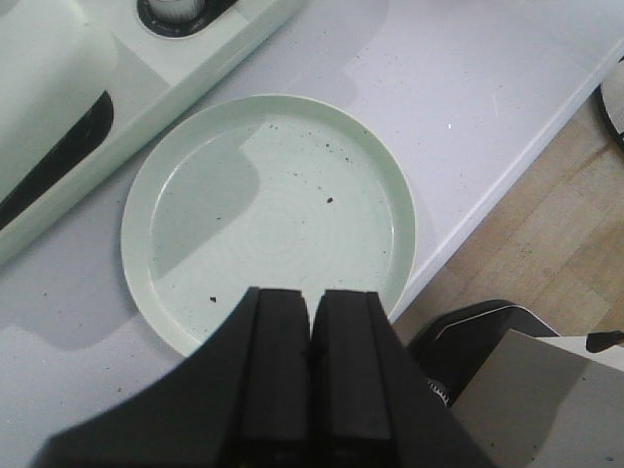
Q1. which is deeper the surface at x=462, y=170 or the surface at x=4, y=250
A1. surface at x=462, y=170

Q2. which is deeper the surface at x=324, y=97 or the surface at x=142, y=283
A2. surface at x=324, y=97

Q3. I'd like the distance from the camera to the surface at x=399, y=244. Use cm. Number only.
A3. 32.3

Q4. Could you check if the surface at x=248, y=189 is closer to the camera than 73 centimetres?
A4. Yes

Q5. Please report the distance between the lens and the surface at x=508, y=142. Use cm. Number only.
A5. 35.1

